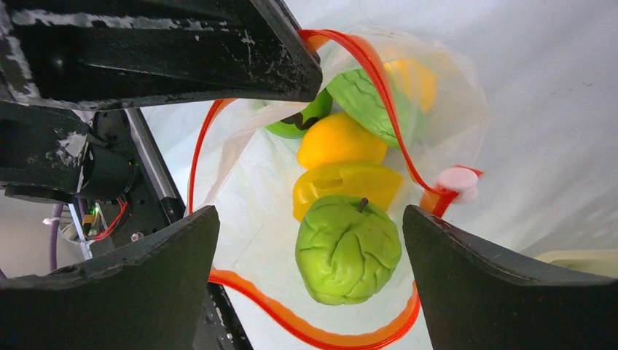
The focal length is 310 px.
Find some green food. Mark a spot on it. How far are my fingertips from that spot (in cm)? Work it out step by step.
Where the fingertips would meet: pixel (310, 212), depth ≈ 14.9 cm
Green food: pixel (348, 244), depth ≈ 18.3 cm
Forward = object depth - fingertip depth = 18.3 - 14.9 = 3.4 cm
Right of the fingertips ≈ 2.2 cm
Down from the fingertips ≈ 2.3 cm
Total distance = √(forward² + right² + down²) = √(3.4² + 2.2² + 2.3²) = 4.7 cm
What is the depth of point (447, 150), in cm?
31.3
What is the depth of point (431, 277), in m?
0.12
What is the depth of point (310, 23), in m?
0.38
